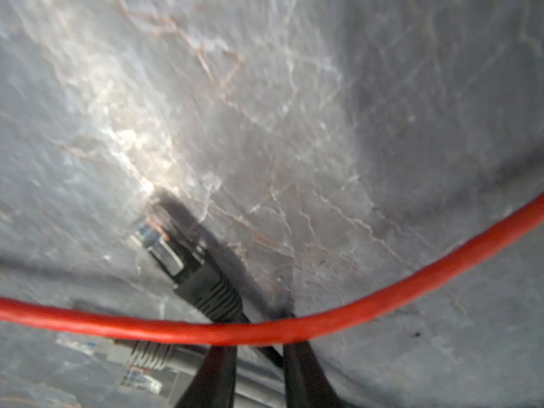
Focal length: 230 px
Input: For this image, determine the depth of the black plug located at x=198, y=279. Report lengths in centimeters. Digits only.
Output: 6.9
Input: How far is the black plug located at x=198, y=279 from the grey plug located at x=147, y=354 in centimeters? Digits only.
Output: 4.6
Input: Distance of the grey plug located at x=147, y=354 from camera < 5 cm? (yes/no)
Output: no
Input: What's the camera's distance to the spot at x=206, y=281 in centimeters? Digits only.
Output: 7.1
Input: How far do you reckon the spot at x=326, y=357 is from the spot at x=370, y=187 in centimeters? Digits only.
Output: 8.5
Input: What is the direct line distance between the spot at x=495, y=212 and the spot at x=323, y=185 in centimeters? Digits only.
Output: 5.9
